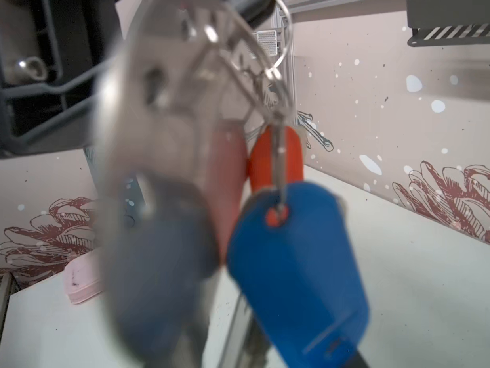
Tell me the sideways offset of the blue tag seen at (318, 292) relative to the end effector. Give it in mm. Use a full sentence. The arm's lateral step to align the jaws with the blue tag seen at (318, 292) is 16 mm right.
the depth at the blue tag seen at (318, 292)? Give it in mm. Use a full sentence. Relative to the camera, the blue tag seen at (318, 292) sits at a depth of 64 mm.
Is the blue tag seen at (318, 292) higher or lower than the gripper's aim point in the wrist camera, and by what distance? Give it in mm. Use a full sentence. Relative to where the jaws point in the wrist view, the blue tag seen at (318, 292) is 31 mm up.
